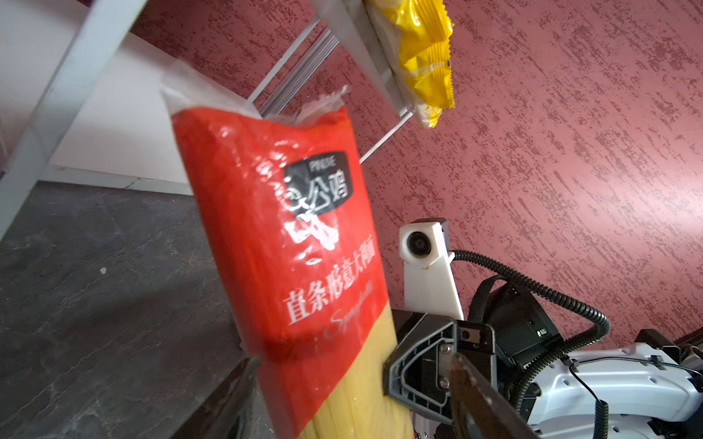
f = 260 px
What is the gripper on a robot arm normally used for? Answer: It is used to grasp and hold objects.
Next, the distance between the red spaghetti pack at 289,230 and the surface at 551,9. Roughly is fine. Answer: Close to 77 cm.
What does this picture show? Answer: A tilted wrist-camera view shows a red and yellow pack of spaghetti near the gripper, with another robot arm, a metal frame, a dark floor and a reddish patterned surface behind it.
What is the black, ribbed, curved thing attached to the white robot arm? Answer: A corrugated cable sleeve
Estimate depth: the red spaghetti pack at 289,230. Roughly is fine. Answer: Maybe 10 cm.
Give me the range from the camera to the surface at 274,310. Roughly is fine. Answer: The surface at 274,310 sits about 9 cm away.
